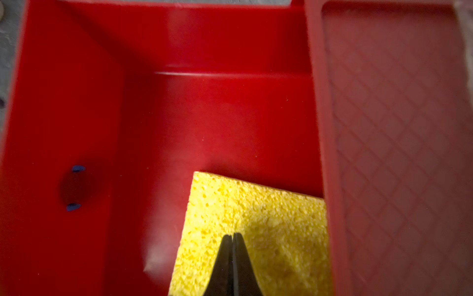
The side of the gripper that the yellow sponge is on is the right.
